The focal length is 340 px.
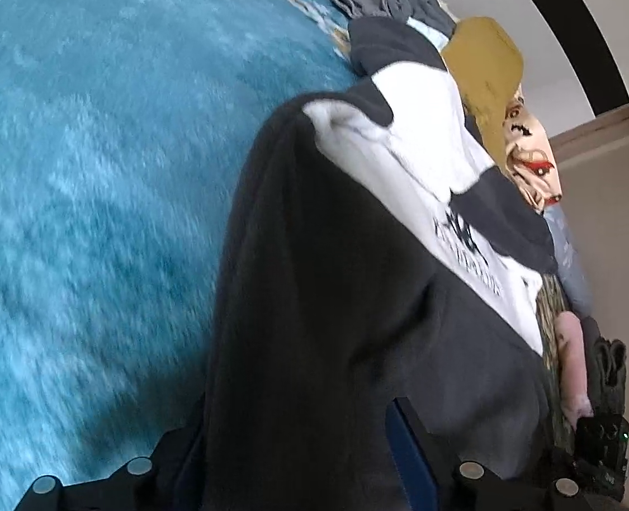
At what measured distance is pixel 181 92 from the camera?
151 millimetres

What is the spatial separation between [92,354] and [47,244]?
0.040m

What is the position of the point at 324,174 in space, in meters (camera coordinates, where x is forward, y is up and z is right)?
(0.170, 0.041, 0.005)

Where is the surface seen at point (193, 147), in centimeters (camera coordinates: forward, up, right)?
(14.3, 5.0, -5.3)

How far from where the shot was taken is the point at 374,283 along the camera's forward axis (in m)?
0.164

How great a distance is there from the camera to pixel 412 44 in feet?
0.878

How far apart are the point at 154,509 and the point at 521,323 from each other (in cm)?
37.5

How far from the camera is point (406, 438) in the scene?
0.275ft

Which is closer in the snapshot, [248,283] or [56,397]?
[56,397]

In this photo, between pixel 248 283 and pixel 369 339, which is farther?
pixel 369 339

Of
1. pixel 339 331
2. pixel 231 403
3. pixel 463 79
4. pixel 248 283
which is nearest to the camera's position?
pixel 231 403

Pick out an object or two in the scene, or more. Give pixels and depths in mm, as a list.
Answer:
- mustard garment [483, 67]: 462 mm
- teal patterned bed cover [47, 169]: 95 mm

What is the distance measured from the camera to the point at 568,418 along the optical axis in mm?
433

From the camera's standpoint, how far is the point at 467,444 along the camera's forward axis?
16.8cm

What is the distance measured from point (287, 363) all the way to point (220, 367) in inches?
1.03

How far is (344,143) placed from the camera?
0.191 m

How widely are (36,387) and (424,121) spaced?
0.940 ft

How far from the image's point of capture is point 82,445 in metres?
0.074
